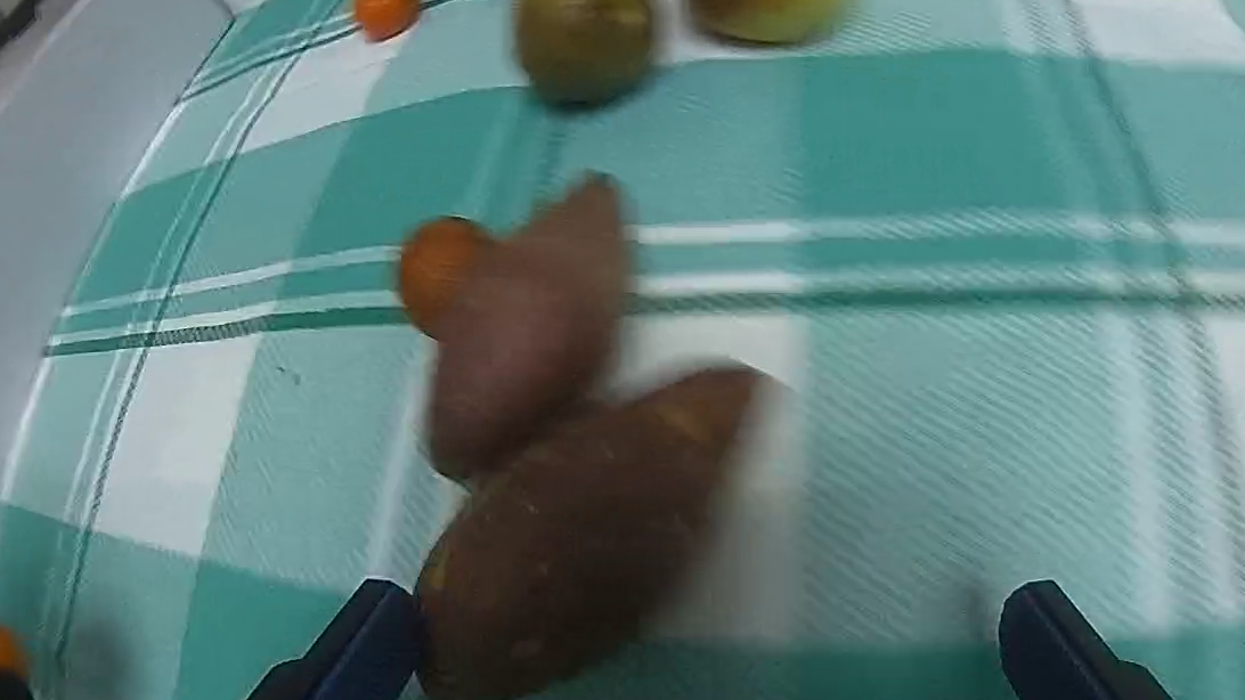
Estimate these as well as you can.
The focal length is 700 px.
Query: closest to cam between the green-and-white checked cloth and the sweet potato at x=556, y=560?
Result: the sweet potato
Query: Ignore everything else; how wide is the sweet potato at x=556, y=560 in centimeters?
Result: 3.7 centimeters
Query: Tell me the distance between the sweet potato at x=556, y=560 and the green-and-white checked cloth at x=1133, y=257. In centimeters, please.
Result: 15.3 centimeters
